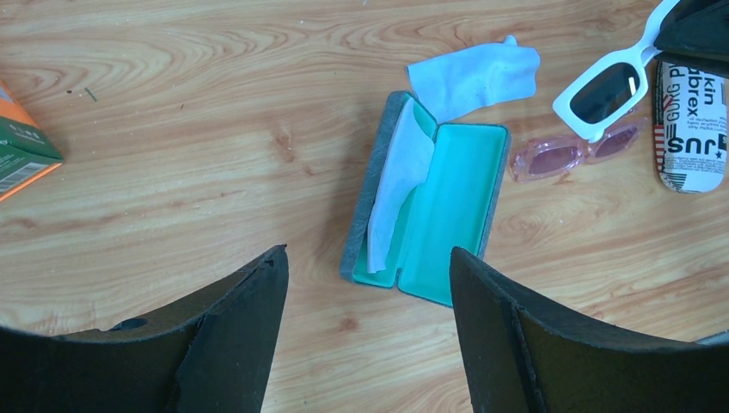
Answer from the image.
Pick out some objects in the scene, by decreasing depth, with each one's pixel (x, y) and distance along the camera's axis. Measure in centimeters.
1. sunglasses pouch: [690, 113], 37.7 cm
2. blue cleaning cloth: [450, 86], 35.9 cm
3. pink sunglasses: [540, 158], 35.3 cm
4. sunglasses pouch: [455, 206], 32.6 cm
5. blue cleaning cloth: [410, 154], 31.8 cm

